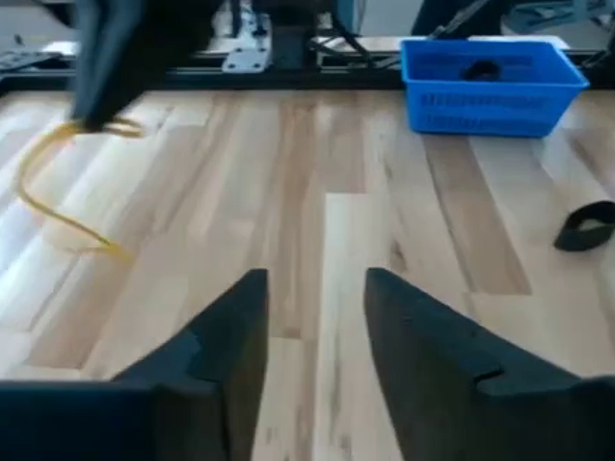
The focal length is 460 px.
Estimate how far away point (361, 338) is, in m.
0.263
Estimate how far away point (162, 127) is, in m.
0.480
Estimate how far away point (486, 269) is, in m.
0.299
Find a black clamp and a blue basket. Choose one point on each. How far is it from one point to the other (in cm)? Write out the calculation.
Black clamp: pixel (594, 221), depth: about 31.8 cm
Blue basket: pixel (513, 107), depth: about 40.2 cm
Gap across the image: about 10.1 cm
Depth gap = 40.2 - 31.8 = 8.4 cm
Distance = sqrt(gap across the image^2 + depth gap^2) = sqrt(10.1^2 + 8.4^2) = 13.1 cm
